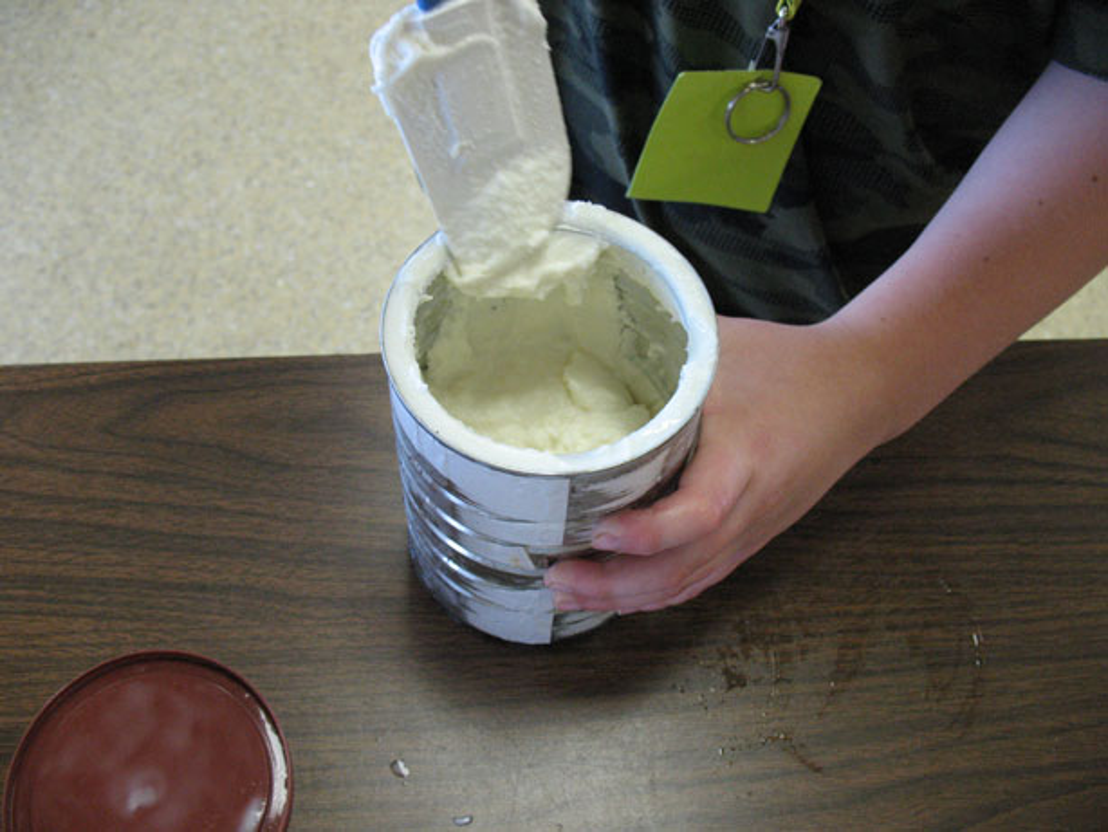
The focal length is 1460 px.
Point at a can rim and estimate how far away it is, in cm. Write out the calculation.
Pixel: (533, 461)
Opposite edges: (388, 374), (713, 331)
Span in the image = √((713 − 388)² + (374 − 331)²) = 328 px
Actual span ≈ 14.2 cm
Depth = focal length × actual span / span in the image = 1460 × 14.2 / 328 = 63.2 cm
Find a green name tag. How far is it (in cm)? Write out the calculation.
Pixel: (713, 148)
Opposite edges: (628, 192), (820, 83)
Span in the image = √((820 − 628)² + (192 − 83)²) = 221 px
Actual span ≈ 11.4 cm
Depth = focal length × actual span / span in the image = 1460 × 11.4 / 221 = 75.3 cm
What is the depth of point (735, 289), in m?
0.877
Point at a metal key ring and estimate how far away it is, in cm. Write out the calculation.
Pixel: (767, 92)
Opposite edges: (733, 138), (780, 85)
Span in the image = √((780 − 733)² + (138 − 85)²) = 71 px
Actual span ≈ 3.5 cm
Depth = focal length × actual span / span in the image = 1460 × 3.5 / 71 = 72.0 cm
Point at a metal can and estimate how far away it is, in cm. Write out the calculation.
Pixel: (529, 488)
Opposite edges: (443, 603), (663, 239)
Span in the image = √((663 − 443)² + (603 − 239)²) = 425 px
Actual span ≈ 18.8 cm
Depth = focal length × actual span / span in the image = 1460 × 18.8 / 425 = 64.6 cm
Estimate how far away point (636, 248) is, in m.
0.665
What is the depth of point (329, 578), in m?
0.741
